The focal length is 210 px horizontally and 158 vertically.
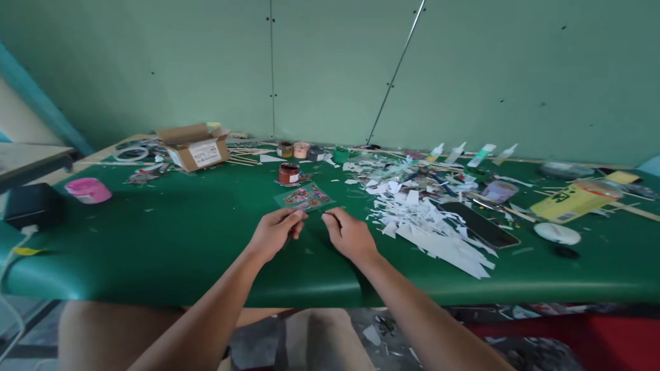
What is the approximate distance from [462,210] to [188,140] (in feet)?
2.486

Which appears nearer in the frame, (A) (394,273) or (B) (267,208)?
(A) (394,273)

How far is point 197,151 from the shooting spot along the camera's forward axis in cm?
49.9

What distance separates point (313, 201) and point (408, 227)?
0.705 feet

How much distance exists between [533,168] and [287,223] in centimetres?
100.7

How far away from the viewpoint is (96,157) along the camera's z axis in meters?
0.514

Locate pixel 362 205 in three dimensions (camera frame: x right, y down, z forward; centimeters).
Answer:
(7.4, 6.5, 50.9)

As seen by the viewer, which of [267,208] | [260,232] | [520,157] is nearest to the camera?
[260,232]

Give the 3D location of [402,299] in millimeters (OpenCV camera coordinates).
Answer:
(93, 202, 280)

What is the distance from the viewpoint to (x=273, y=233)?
309 millimetres

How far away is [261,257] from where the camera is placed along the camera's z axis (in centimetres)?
28.6

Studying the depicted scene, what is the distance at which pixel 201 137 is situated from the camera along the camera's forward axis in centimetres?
54.9

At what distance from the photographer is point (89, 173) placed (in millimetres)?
442

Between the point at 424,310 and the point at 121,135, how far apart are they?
4.166 ft

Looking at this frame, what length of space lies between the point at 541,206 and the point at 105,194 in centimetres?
98.0

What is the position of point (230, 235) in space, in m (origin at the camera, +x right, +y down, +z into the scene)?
(-0.194, 0.130, 0.368)

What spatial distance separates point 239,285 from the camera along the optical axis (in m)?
0.243

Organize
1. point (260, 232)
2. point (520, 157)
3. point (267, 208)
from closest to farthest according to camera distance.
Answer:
1. point (260, 232)
2. point (267, 208)
3. point (520, 157)

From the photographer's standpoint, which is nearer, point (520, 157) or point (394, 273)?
point (394, 273)

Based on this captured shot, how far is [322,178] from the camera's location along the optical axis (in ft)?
1.939

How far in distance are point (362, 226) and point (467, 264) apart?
8.77 inches

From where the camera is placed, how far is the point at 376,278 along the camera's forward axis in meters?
0.304
